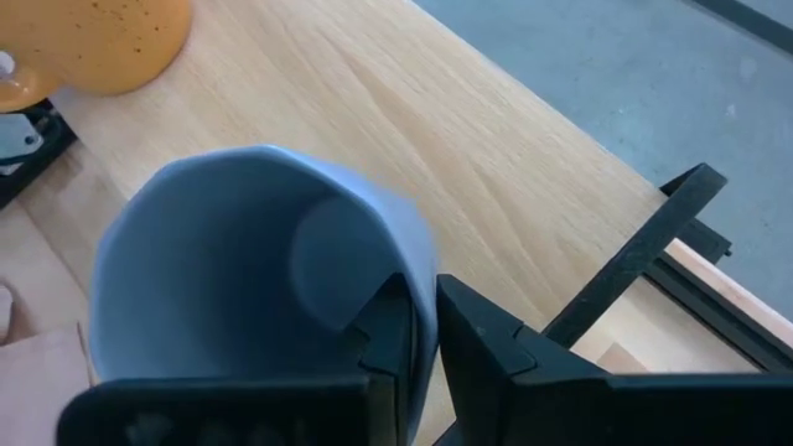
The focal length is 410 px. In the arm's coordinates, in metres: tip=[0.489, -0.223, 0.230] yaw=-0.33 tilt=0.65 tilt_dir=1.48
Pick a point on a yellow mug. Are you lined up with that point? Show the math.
Yellow mug: at (97, 45)
Where the gripper would land if lowered vertically: (450, 311)
Error right in the image ≈ -0.176 m
Error up in the image ≈ 0.134 m
Image right, in the arm's axes = (cos(yaw), sin(yaw)) = (cos(-0.33), sin(-0.33)) = (0.946, -0.324)
Image up, in the arm's axes = (-sin(yaw), cos(yaw)) = (0.324, 0.946)
Move = error right × image right + error up × image up = -0.176 × (0.946, -0.324) + 0.134 × (0.324, 0.946) = (-0.123, 0.184) m
New position = tip + move = (0.489, -0.223) + (-0.123, 0.184) = (0.366, -0.039) m
Length of the move = √((-0.123)² + 0.184²) = 0.221 m
Lined up (within 0.02 m)? 0.221 ≥ 0.02, so no
